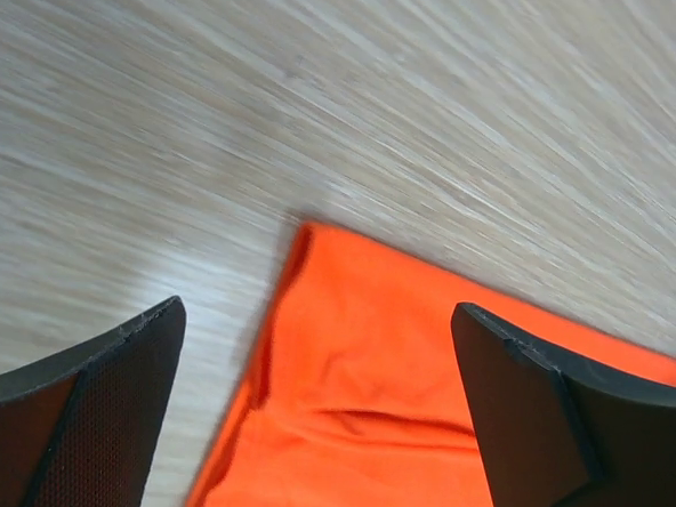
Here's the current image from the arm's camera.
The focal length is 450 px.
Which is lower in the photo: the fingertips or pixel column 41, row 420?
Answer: pixel column 41, row 420
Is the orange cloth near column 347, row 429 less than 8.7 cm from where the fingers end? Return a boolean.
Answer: false
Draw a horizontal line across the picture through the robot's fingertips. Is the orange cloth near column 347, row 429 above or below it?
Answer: below
